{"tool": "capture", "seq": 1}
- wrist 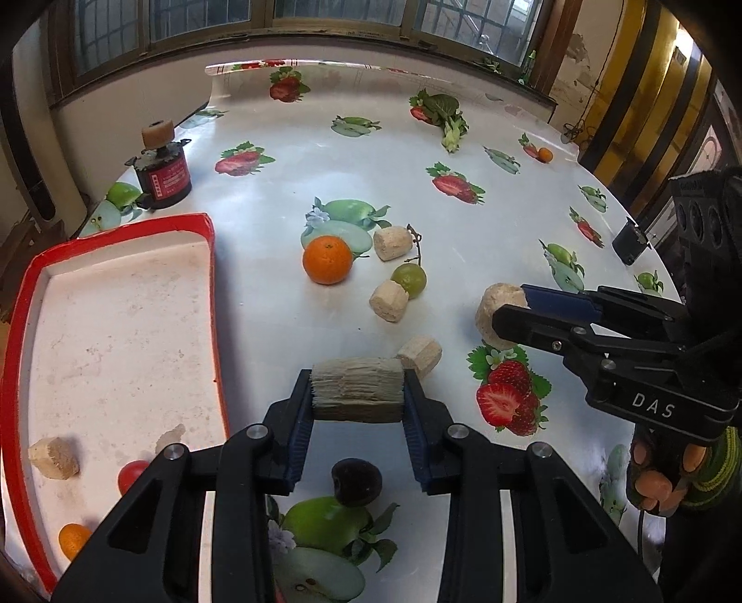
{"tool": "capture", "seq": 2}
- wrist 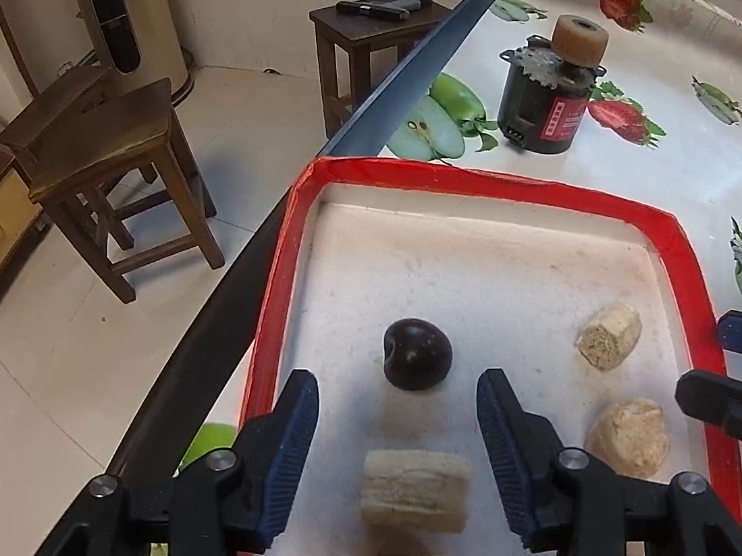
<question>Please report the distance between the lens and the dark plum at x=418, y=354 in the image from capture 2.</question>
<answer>14.8 cm.</answer>
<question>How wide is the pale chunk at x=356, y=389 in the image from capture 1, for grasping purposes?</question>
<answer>3.6 cm.</answer>
